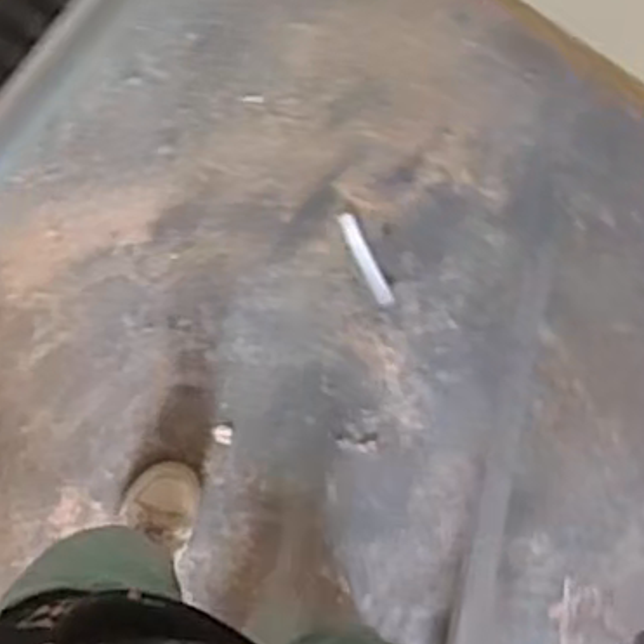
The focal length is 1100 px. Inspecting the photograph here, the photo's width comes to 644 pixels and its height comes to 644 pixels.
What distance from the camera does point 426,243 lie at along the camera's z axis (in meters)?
1.279

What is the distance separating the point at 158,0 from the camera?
1.241m

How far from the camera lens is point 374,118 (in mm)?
1284

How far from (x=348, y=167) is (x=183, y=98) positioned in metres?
0.205

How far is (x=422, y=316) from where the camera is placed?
1.284 m

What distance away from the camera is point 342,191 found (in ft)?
4.162

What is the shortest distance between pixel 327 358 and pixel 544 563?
33.8cm

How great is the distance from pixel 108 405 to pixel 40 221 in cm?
22.5

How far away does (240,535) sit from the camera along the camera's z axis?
1256 millimetres

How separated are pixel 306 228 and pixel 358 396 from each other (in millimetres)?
204

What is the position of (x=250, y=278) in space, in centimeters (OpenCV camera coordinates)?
(-8.2, -5.0, 125.4)

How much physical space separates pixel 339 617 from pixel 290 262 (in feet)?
1.327

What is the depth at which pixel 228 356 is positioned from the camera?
1.255 m

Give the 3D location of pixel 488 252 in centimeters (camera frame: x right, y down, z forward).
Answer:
(18.7, -7.9, 127.1)

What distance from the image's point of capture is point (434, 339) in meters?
1.283

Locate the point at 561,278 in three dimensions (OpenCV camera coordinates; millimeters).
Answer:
(279, -51, 1324)

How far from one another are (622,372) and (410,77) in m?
0.419

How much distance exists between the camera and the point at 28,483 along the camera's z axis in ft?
4.027
